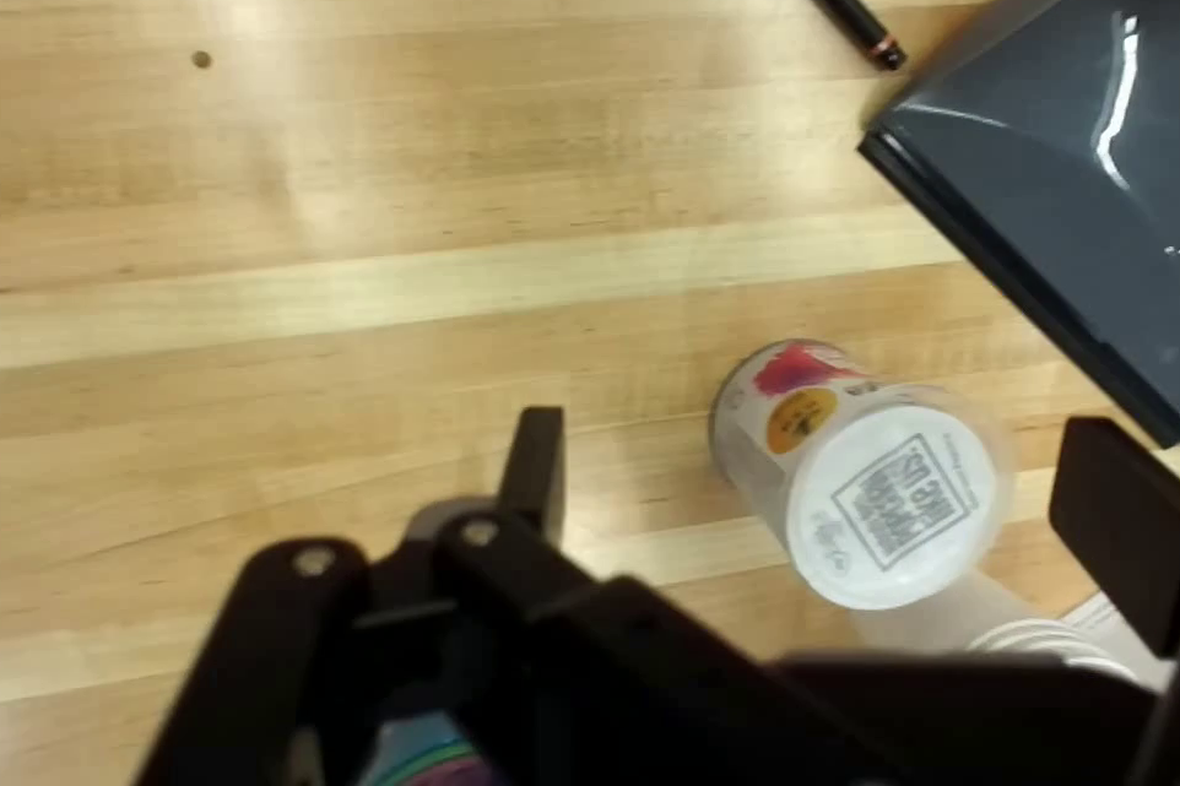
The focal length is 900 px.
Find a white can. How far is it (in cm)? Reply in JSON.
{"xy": [859, 456], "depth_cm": 29.6}
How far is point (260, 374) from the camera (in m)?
0.34
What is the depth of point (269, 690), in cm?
8.5
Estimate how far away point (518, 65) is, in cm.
32.7
